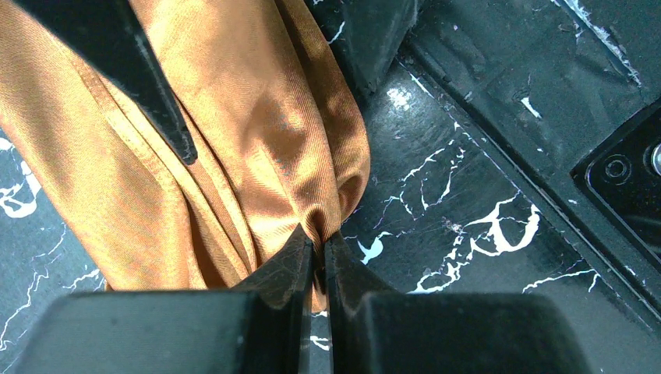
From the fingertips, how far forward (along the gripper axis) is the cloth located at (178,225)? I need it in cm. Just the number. 1.5
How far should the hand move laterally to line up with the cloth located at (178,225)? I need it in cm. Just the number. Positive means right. -7.3
